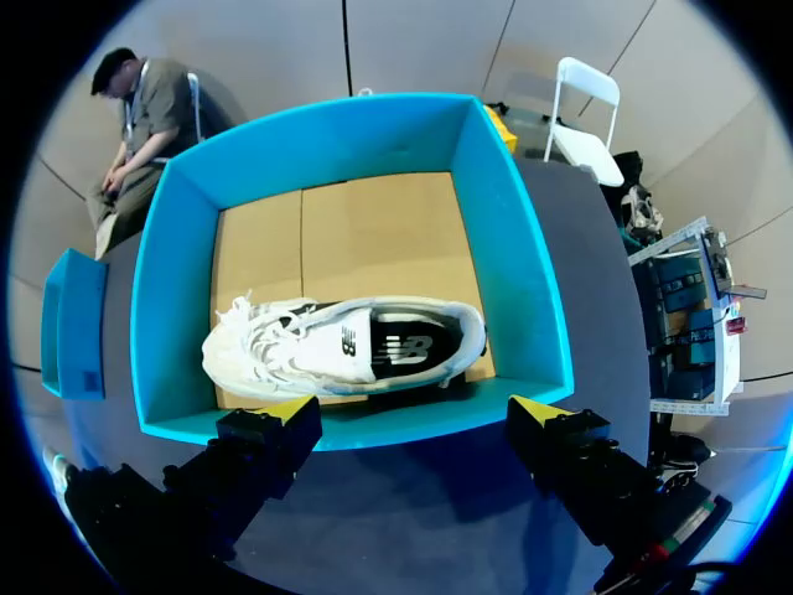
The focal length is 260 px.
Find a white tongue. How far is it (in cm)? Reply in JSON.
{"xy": [335, 350], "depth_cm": 18.1}
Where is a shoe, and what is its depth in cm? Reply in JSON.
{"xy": [367, 346], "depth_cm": 17.6}
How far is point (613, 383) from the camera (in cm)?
30.1
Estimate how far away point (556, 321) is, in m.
0.166
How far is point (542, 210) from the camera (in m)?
0.350
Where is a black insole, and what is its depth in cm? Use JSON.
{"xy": [405, 347], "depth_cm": 24.4}
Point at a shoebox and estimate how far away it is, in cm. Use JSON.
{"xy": [326, 149], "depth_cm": 25.6}
